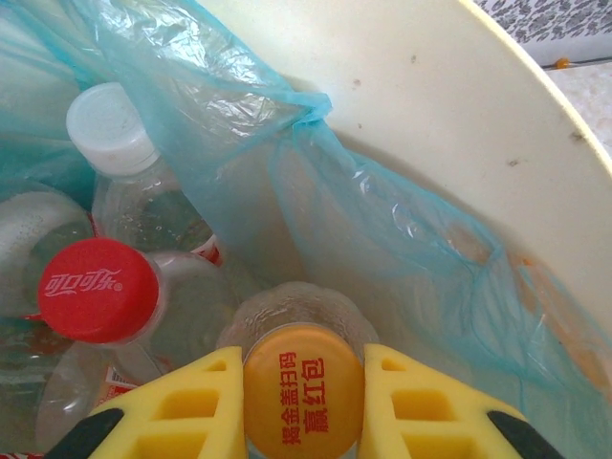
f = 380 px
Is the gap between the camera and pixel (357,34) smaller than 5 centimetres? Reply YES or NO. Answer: NO
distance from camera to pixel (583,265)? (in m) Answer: The camera is separated from pixel (583,265) by 0.088 metres.
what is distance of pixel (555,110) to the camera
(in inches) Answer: In this image, the depth of pixel (555,110) is roughly 3.4 inches.
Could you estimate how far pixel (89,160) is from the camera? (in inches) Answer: From where the picture was taken, pixel (89,160) is about 5.4 inches away.
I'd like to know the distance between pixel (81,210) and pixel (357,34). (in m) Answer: The distance of pixel (81,210) from pixel (357,34) is about 0.154 metres.
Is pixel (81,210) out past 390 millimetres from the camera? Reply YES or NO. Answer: NO
